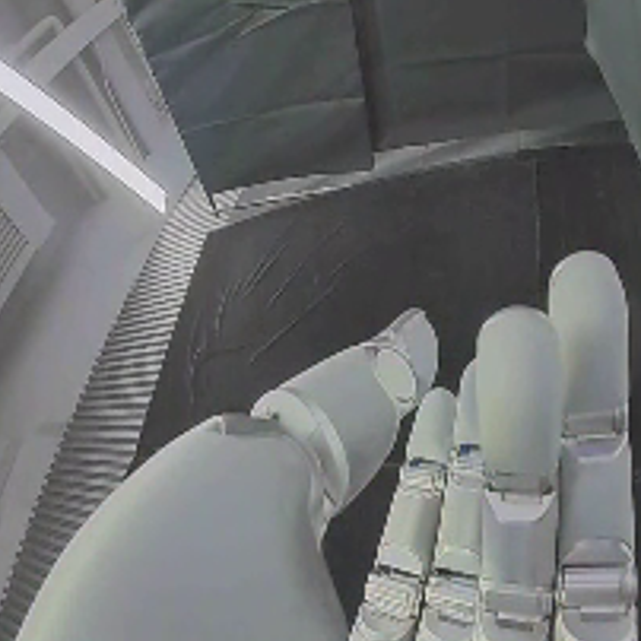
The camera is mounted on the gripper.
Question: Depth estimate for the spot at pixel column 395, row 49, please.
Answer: ~108.8 centimeters

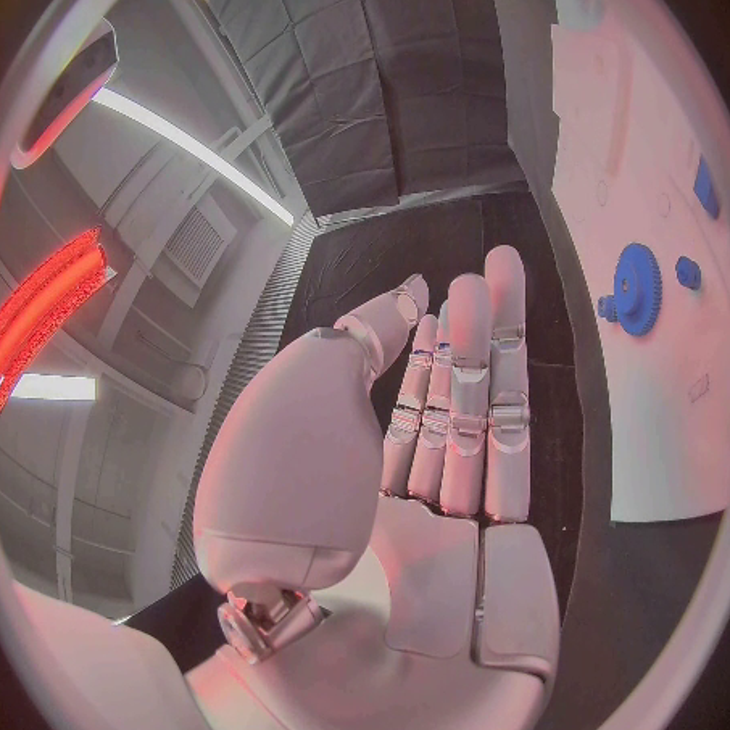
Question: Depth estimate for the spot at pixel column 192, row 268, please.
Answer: ~129.8 centimeters

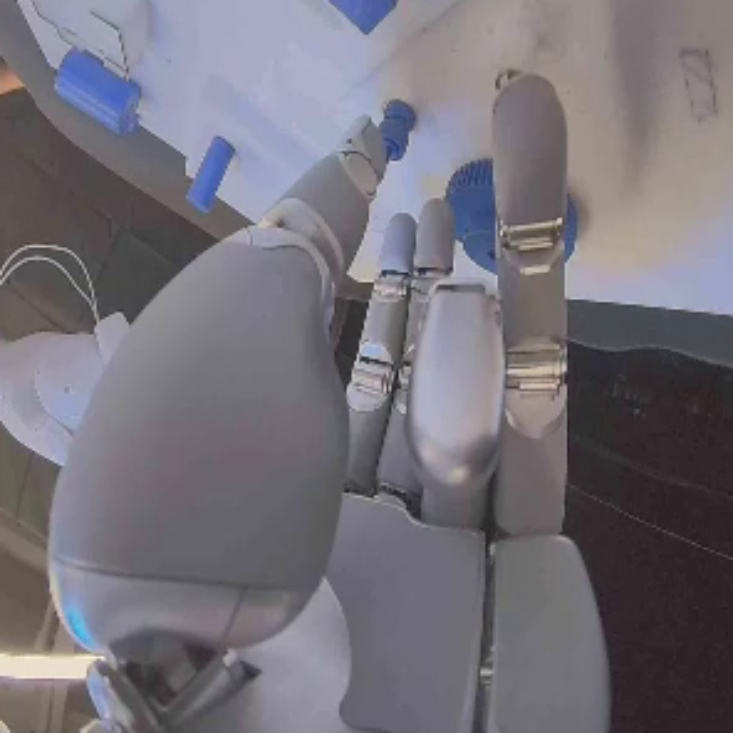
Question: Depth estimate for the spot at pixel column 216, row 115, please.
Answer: ~16.1 centimeters

